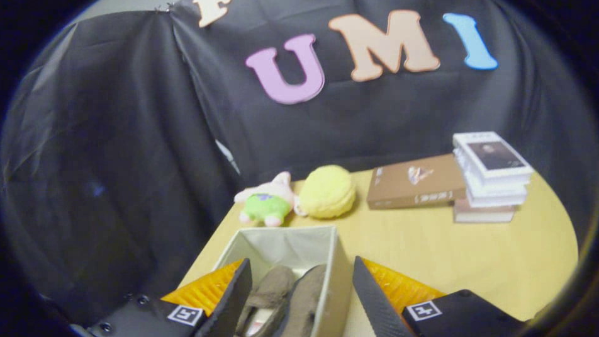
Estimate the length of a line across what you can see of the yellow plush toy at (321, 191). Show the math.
True span ≈ 15.1 cm
Opposite edges: (301, 191), (355, 191)
Apparent span = 355 - 301 = 54 px
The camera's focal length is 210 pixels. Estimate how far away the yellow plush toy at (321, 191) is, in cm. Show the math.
Depth = focal length × true span / apparent span = 210 × 15.1 / 54 = 58.7 cm
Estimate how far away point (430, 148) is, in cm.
79.8
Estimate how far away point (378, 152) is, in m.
0.895
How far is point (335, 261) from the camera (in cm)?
27.0
